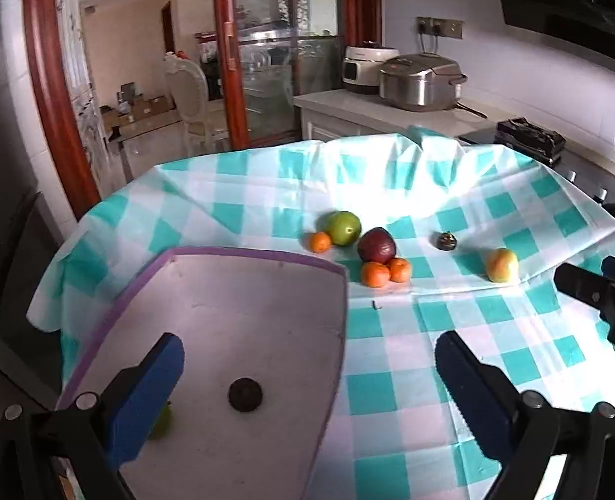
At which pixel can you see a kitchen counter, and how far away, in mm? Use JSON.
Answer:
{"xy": [362, 106], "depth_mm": 1069}

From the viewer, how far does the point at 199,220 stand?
49.2 centimetres

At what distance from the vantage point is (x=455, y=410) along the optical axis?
30.6 cm

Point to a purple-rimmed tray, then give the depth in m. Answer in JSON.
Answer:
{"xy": [262, 257], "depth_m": 0.384}

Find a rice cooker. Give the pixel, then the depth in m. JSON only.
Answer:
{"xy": [422, 81], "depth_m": 0.904}

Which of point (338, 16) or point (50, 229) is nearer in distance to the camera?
point (50, 229)

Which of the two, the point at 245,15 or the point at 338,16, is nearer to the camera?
the point at 245,15

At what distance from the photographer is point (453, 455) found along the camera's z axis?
260mm

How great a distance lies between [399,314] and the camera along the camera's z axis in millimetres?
438

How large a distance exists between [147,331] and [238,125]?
1.135 m

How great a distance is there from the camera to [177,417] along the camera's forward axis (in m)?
0.314

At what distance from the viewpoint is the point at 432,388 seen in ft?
1.099

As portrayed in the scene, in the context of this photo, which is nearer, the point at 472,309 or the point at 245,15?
the point at 472,309

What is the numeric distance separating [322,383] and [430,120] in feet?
3.043

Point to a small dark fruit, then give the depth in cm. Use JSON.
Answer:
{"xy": [246, 394], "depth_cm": 32.3}

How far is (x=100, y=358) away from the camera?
27.2 centimetres

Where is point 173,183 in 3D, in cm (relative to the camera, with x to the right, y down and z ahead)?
(-24.7, -12.1, 51.8)

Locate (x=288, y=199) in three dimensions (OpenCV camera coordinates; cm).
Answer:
(-3.6, -9.4, 56.7)

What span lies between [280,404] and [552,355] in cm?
40.6

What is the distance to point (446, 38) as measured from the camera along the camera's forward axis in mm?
1040

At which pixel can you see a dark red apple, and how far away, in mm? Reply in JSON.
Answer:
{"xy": [377, 246], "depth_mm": 491}

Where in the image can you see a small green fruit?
(162, 423)

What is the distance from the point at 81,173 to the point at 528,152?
1569mm
